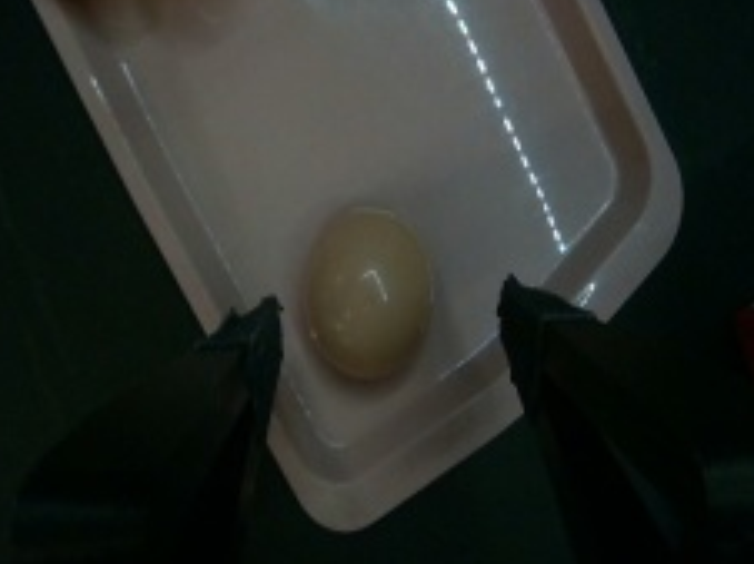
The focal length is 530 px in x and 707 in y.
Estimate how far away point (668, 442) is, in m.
0.08
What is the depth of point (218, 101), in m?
0.18
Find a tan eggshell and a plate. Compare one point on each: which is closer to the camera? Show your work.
Tan eggshell: pixel (365, 288), depth: about 16.1 cm
Plate: pixel (338, 61), depth: about 18.3 cm
Compare the depths: 16.1 < 18.3
Closer to the camera: tan eggshell
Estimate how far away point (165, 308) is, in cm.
18.5
